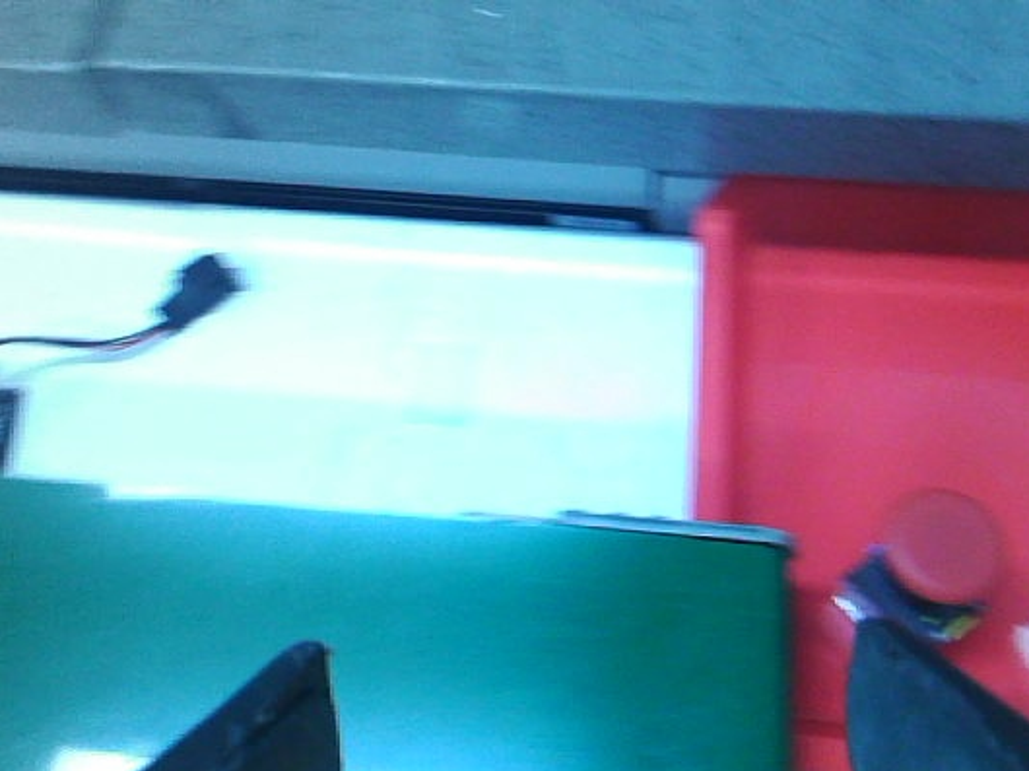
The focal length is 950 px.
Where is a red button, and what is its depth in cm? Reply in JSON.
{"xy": [940, 535], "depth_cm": 29.8}
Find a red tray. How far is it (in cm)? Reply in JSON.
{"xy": [1000, 348], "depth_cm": 41.0}
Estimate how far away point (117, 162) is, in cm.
46.9
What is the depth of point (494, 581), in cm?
30.9
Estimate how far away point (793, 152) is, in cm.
37.1
